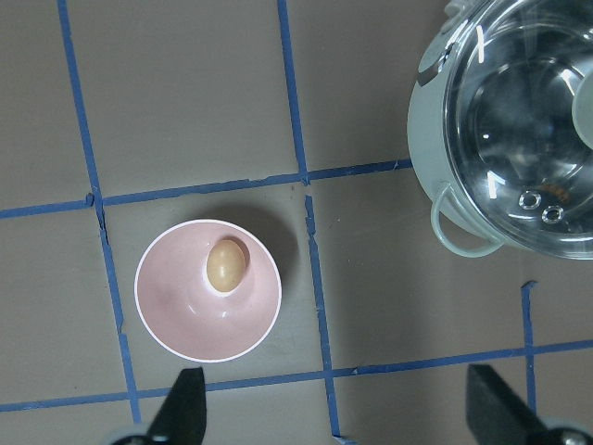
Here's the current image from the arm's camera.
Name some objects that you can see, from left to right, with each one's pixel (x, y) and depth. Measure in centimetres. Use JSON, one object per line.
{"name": "pink bowl", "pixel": [176, 302], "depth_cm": 48.3}
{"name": "brown egg", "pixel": [226, 260], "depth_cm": 45.9}

